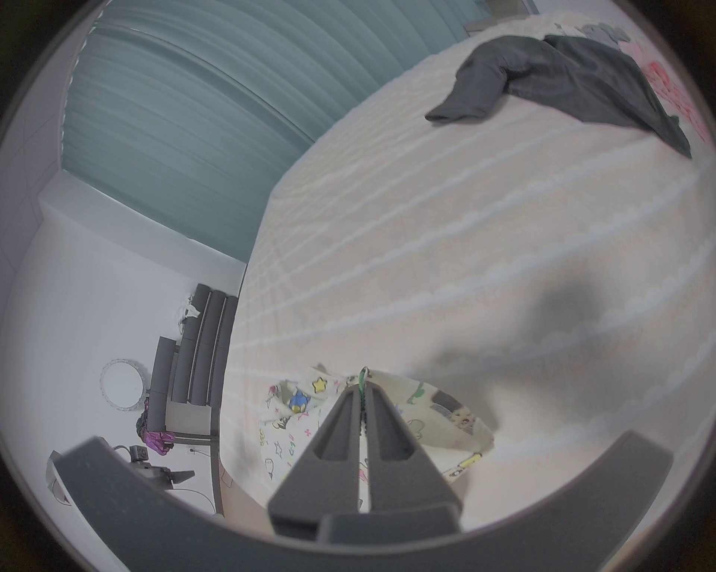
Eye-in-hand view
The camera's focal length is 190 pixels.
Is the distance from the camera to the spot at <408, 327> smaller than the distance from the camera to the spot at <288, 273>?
yes
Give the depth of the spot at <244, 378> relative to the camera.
0.446 meters
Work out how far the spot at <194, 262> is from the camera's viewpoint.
1.766 meters
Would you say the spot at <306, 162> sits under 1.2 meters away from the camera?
yes
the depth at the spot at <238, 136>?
1.036 meters
